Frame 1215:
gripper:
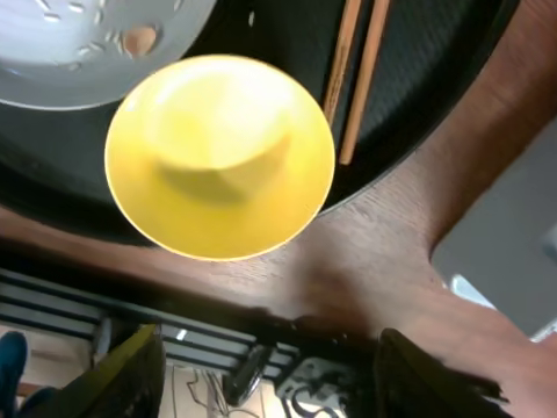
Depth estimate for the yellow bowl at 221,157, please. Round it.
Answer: Looks like 10 inches.
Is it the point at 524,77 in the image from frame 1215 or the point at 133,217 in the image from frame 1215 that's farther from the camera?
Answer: The point at 524,77 in the image from frame 1215 is deeper.
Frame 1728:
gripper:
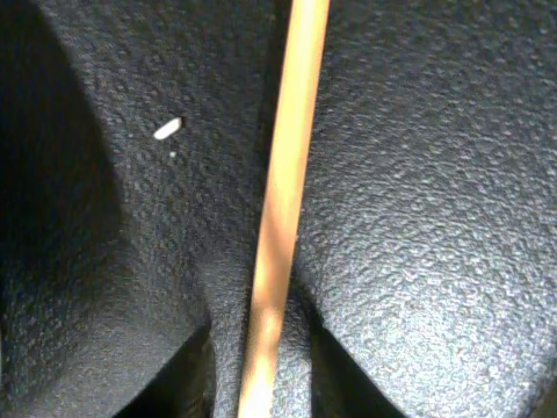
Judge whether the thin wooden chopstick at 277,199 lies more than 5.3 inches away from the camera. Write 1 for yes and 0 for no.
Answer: 0
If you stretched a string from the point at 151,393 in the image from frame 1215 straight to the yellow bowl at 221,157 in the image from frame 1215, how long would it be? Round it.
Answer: Somewhere around 7 inches.
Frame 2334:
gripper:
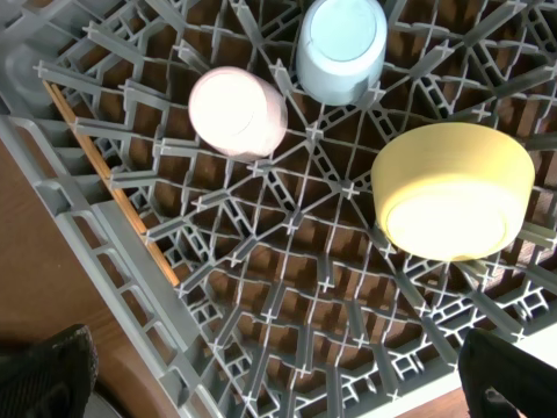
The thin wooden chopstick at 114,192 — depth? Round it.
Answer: Somewhere near 15 inches.
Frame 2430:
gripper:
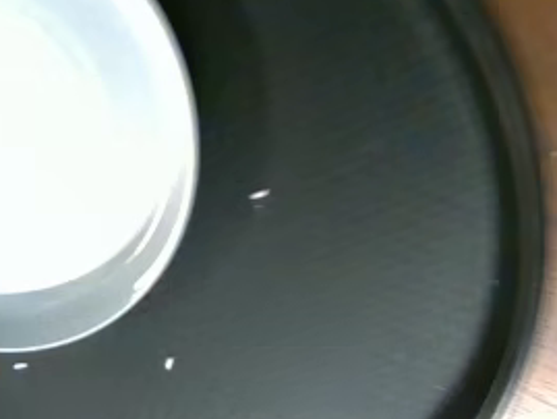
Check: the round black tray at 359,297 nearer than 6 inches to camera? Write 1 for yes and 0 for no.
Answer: 0
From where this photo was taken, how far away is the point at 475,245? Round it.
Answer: 11 inches, roughly.
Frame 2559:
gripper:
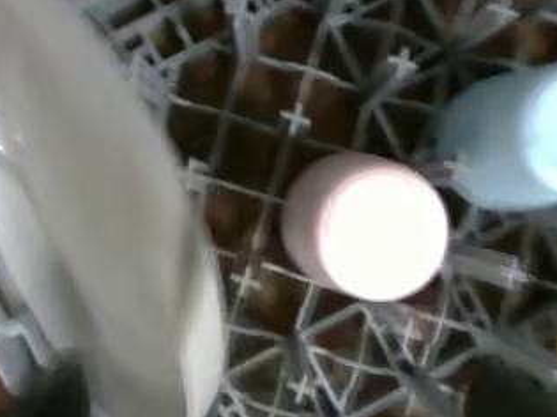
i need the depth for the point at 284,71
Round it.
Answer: Approximately 13 inches.
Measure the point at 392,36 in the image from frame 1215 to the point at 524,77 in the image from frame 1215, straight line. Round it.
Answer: Around 4 inches.
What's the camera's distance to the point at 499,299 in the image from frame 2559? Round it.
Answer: Roughly 13 inches from the viewpoint.
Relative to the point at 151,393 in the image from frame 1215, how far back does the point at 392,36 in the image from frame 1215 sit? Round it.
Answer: The point at 392,36 in the image from frame 1215 is farther by 5 inches.
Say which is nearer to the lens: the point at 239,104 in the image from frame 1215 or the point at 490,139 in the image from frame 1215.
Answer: I'd say the point at 239,104 in the image from frame 1215.
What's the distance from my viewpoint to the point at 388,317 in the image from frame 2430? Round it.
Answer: 11 inches.
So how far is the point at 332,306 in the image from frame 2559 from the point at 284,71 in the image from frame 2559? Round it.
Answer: Roughly 6 inches in a straight line.
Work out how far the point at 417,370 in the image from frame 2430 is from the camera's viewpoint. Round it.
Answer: That's 11 inches.
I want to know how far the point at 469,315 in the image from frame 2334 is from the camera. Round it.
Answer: 14 inches from the camera.
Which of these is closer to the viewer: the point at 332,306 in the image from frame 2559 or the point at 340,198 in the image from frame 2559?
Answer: It's the point at 340,198 in the image from frame 2559.
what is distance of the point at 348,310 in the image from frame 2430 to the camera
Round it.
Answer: 11 inches, roughly.
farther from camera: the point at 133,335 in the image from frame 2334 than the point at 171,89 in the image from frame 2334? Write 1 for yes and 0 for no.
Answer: 0
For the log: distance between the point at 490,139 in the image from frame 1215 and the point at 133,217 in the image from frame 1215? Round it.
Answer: Best guess: 10 inches.
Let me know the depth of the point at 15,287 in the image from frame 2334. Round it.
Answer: The camera is 17 inches from the point at 15,287 in the image from frame 2334.
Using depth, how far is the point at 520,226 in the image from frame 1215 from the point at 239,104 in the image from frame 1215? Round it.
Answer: About 8 inches, straight-line.
